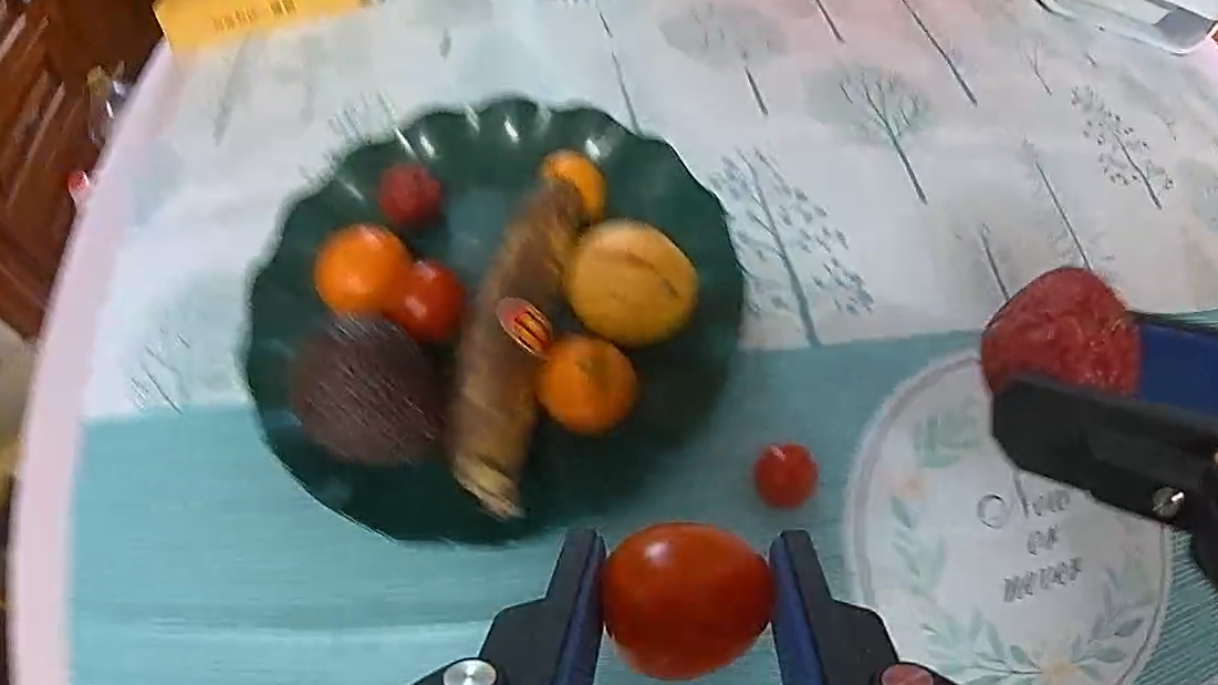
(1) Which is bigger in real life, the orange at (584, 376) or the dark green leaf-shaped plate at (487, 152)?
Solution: The dark green leaf-shaped plate.
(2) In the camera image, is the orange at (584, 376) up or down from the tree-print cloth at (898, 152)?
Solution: Down.
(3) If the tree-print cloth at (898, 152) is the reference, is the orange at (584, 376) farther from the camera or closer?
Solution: Closer.
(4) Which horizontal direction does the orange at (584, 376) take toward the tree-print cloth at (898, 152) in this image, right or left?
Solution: Right.
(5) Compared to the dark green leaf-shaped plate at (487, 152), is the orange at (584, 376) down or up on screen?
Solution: Down.
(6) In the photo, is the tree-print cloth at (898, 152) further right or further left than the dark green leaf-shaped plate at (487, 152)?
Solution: Right.
